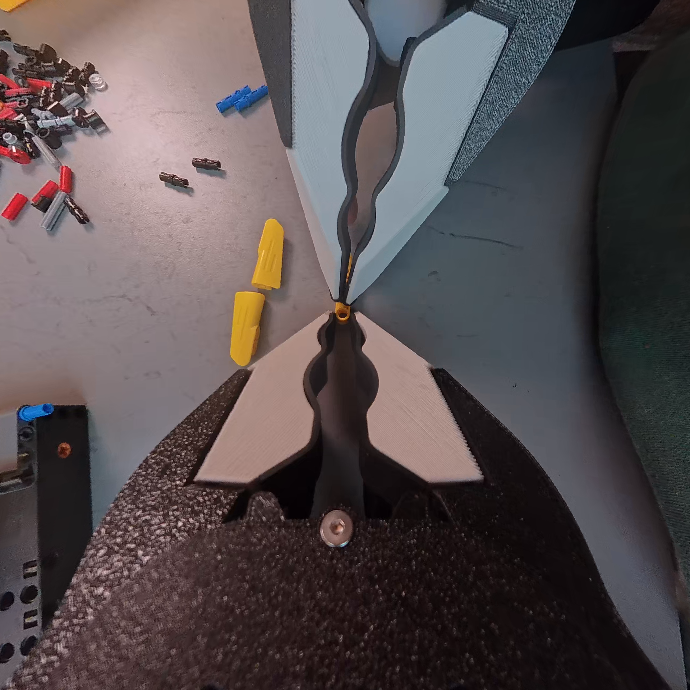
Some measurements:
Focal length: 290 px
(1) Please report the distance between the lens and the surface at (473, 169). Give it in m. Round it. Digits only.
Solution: 0.18
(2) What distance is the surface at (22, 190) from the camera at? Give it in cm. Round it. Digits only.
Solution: 17
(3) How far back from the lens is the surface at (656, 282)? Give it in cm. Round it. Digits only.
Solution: 12
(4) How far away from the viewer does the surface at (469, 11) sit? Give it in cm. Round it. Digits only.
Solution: 8
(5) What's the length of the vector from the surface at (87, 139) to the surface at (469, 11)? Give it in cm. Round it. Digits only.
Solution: 22
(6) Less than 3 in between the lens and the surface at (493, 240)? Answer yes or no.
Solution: No.
